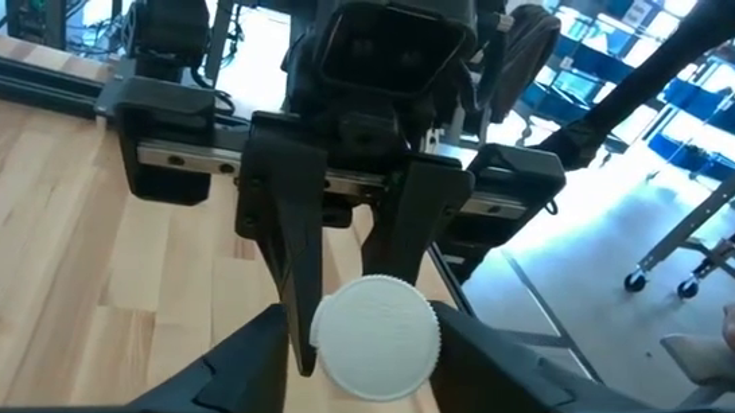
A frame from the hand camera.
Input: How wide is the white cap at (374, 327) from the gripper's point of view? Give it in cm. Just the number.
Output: 2.5
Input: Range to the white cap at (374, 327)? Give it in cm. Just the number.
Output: 8.8
